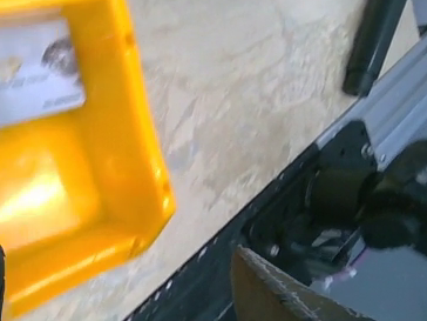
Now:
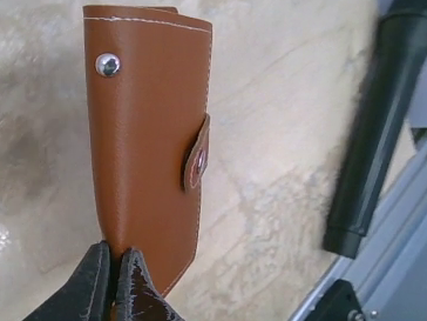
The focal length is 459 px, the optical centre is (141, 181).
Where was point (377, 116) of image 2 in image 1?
out of view
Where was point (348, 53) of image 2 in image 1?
out of view
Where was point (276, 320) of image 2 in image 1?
[306, 135]
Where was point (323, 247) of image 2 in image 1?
[343, 89]
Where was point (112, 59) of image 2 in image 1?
out of view
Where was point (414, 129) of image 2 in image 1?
[419, 25]
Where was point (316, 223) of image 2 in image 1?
[337, 69]
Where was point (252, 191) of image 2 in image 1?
[291, 24]
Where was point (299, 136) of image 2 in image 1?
out of view
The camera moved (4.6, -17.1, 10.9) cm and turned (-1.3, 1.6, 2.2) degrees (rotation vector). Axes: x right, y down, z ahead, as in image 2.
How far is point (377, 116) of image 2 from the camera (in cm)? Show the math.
Same point in image 1: out of view, so can't triangulate
Depth ≈ 36.7 cm
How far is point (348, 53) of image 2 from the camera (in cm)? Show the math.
Same point in image 1: out of view, so can't triangulate
Depth ≈ 37.7 cm
